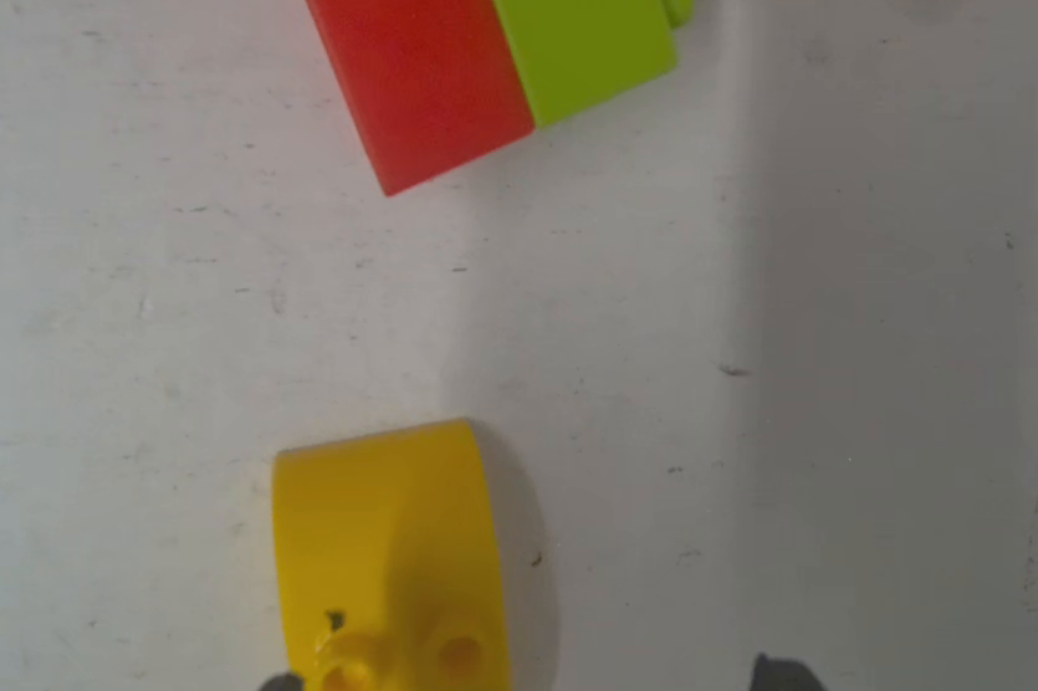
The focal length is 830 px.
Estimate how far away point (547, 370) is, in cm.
14.4
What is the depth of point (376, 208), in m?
0.132
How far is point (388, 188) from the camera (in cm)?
10.1
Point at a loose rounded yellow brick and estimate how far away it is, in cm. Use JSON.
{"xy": [397, 613], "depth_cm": 12.3}
